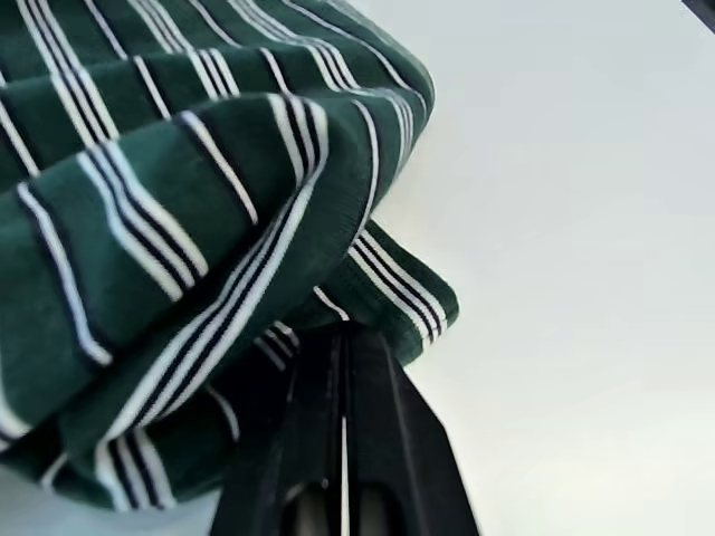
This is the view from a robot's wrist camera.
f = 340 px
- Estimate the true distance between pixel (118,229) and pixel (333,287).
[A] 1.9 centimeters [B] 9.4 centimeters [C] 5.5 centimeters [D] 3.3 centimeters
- C
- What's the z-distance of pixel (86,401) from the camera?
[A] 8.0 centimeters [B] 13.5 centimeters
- A
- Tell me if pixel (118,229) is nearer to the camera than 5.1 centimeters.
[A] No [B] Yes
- A
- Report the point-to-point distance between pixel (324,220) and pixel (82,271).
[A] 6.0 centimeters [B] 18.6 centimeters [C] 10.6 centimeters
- A
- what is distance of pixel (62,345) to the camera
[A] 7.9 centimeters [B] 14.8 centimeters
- A
